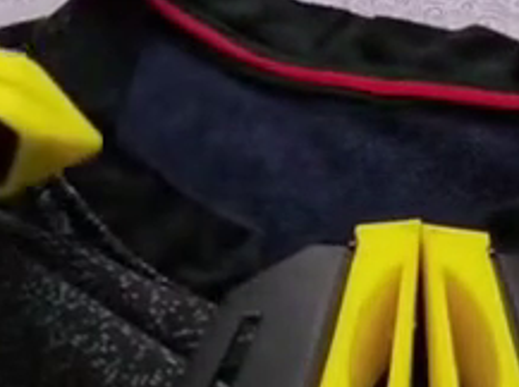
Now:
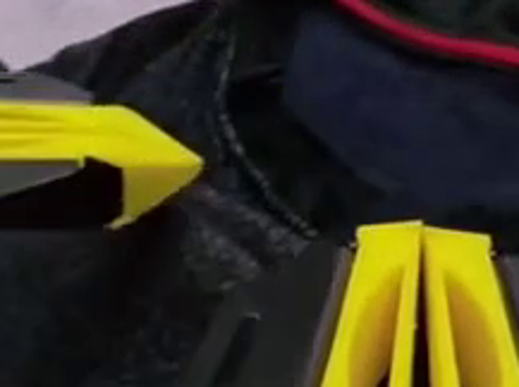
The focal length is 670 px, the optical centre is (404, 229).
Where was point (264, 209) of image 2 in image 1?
[106, 253]
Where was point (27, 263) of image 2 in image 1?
out of view
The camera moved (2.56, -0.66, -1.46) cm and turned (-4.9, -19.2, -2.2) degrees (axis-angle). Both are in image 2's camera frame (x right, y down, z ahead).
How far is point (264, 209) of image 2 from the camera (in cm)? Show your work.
Same point in image 1: (106, 253)
Lens distortion: too large to triangulate
Depth ≈ 21.4 cm
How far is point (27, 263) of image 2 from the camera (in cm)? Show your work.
Same point in image 1: out of view, so can't triangulate
Depth ≈ 25.6 cm
